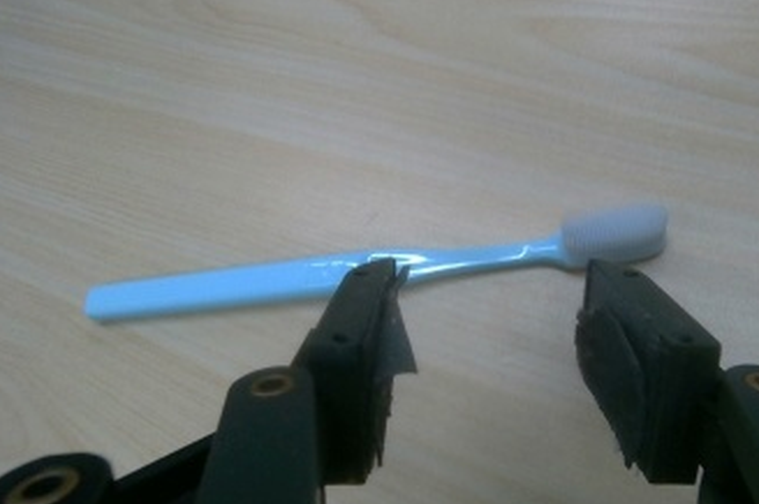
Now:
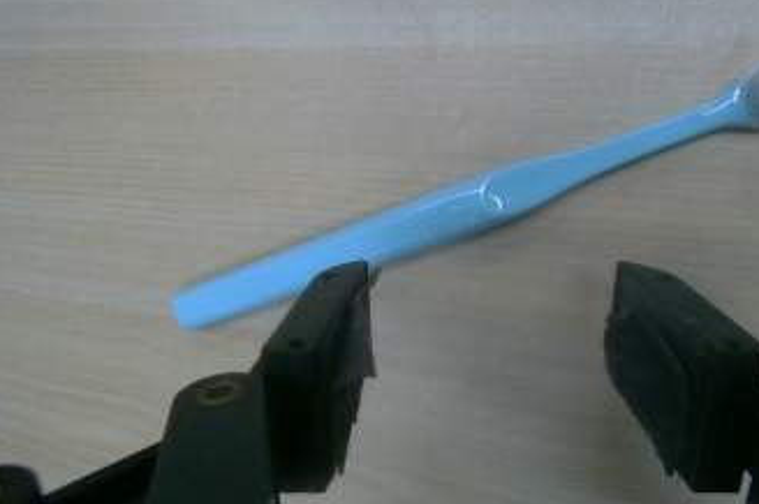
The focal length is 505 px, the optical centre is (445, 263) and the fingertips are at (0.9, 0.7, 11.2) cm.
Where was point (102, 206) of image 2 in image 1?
[83, 208]
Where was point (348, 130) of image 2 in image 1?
[288, 200]
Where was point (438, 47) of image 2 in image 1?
[371, 164]
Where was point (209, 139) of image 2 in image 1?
[189, 181]
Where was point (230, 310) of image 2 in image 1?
[133, 312]
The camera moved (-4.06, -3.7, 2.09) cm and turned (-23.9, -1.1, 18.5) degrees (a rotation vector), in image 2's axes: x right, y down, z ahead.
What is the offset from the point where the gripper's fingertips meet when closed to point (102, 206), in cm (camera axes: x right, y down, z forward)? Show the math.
In image 1: (83, 208)
Lens distortion: small
With the camera's turn undone = (83, 208) rotated by (23.9, 1.1, -18.5) degrees = (32, 113)
Shift in y = 113 - 206 = -93 px
Pixels from centre = 113 - 263 = -150 px
Depth = (focal length * move down - pixels from centre * move ahead) / shift = (505 * (-3.7) - (-150) * 2.09) / (-93) = (-1868.5 - (-313.5)) / (-93) = -1555 / (-93) = 16.7 cm
Right of the camera = (x - centre x) * depth / focal length = (102 - 445) * 16.7 / 505 = -11.3 cm
Down from the camera = (y - centre y) * depth / focal length = (206 - 263) * 16.7 / 505 = -1.9 cm
Offset = (right, down, depth) - fingertips = (-11.3, -1.9, 16.7) - (0.9, 0.7, 11.2) = (-12.2, -2.6, 5.5) cm
Between the fingers? no
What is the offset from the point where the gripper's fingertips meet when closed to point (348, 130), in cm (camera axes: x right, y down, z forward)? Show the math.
In image 1: (288, 200)
Lens distortion: small
With the camera's turn undone = (288, 200) rotated by (23.9, 1.1, -18.5) degrees = (229, 28)
Shift in x = 229 - 348 = -119 px
Pixels from centre = 229 - 445 = -216 px
Depth = (focal length * move right - pixels from centre * move ahead) / shift = (505 * (-4.06) - (-216) * 2.09) / (-119) = (-2050.3 - (-451.44)) / (-119) = -1598.86 / (-119) = 13.4 cm
Right of the camera = (x - centre x) * depth / focal length = (348 - 445) * 13.4 / 505 = -2.6 cm
Down from the camera = (y - centre y) * depth / focal length = (130 - 263) * 13.4 / 505 = -3.5 cm
Offset = (right, down, depth) - fingertips = (-2.6, -3.5, 13.4) - (0.9, 0.7, 11.2) = (-3.5, -4.2, 2.2) cm
Between the fingers? no
